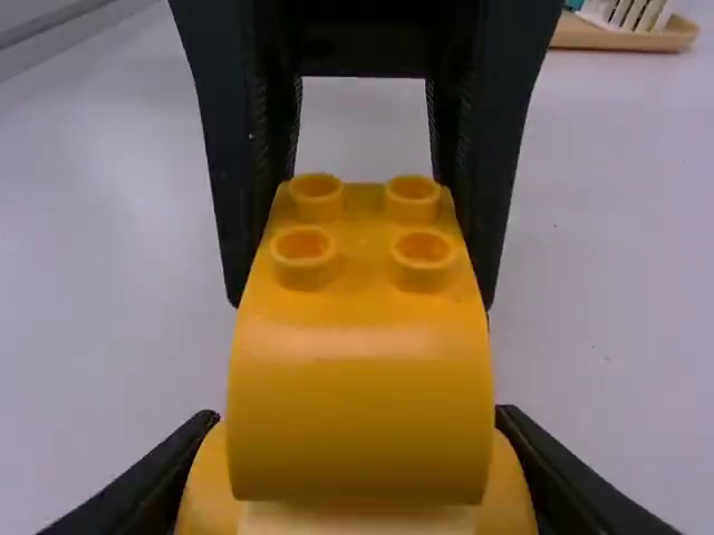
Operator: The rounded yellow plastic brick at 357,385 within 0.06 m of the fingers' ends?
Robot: yep
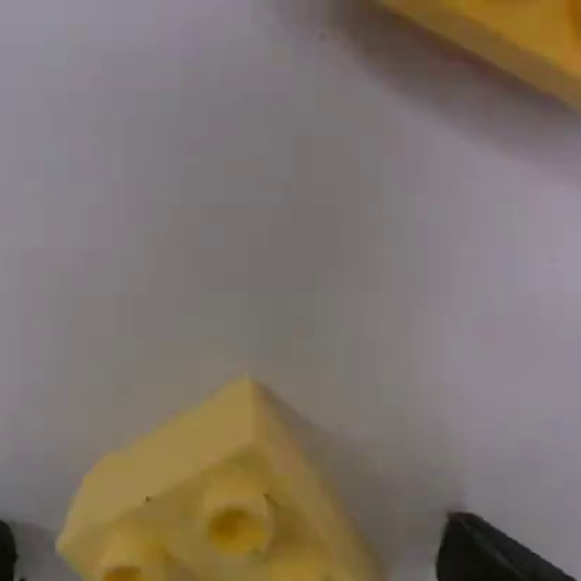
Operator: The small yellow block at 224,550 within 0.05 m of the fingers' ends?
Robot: yep
